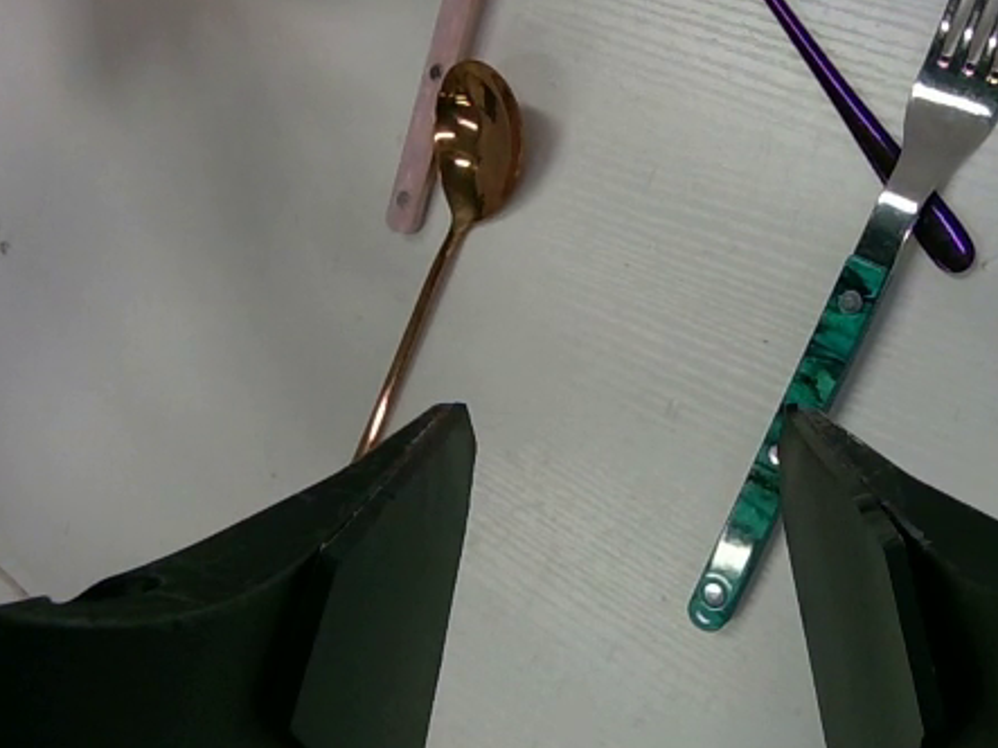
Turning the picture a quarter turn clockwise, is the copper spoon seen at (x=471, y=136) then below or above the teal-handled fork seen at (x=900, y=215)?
above
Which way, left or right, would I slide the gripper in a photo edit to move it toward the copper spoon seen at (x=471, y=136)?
left
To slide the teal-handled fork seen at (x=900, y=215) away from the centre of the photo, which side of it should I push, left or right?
left
